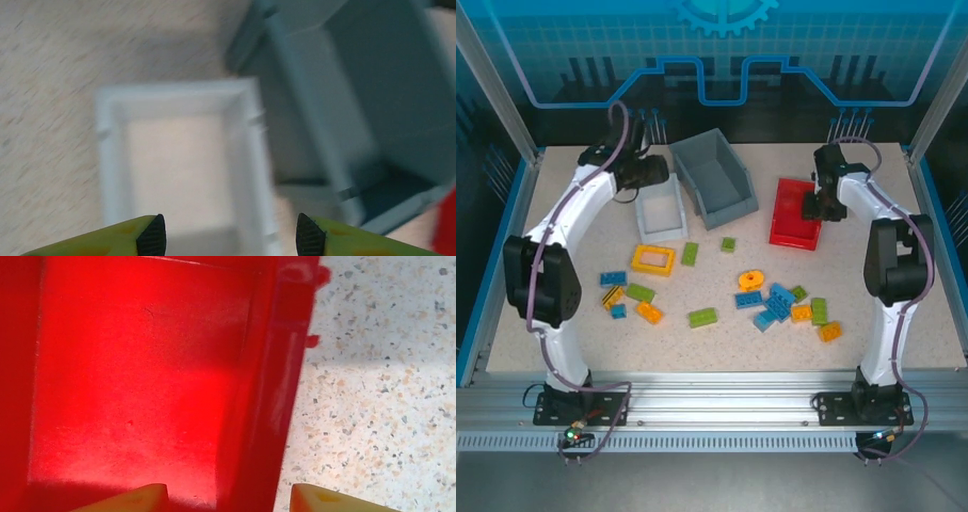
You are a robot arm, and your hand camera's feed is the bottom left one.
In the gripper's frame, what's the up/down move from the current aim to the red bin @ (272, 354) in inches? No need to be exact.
2 in up
